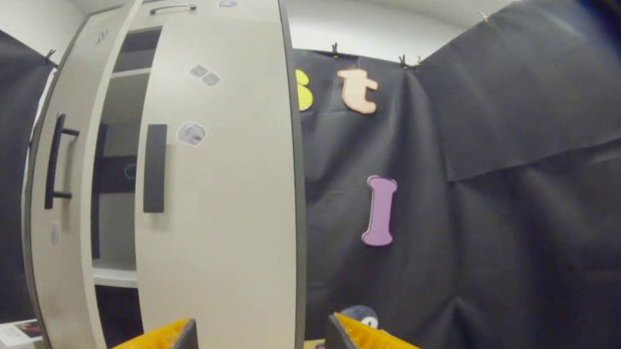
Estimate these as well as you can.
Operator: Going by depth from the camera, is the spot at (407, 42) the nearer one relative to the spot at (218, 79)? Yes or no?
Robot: No
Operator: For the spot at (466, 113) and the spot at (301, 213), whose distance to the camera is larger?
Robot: The spot at (466, 113)
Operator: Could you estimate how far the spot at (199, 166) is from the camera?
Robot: Around 40.3 cm
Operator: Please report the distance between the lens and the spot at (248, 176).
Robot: Around 42.5 cm
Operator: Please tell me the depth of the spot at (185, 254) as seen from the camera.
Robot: Around 36.8 cm
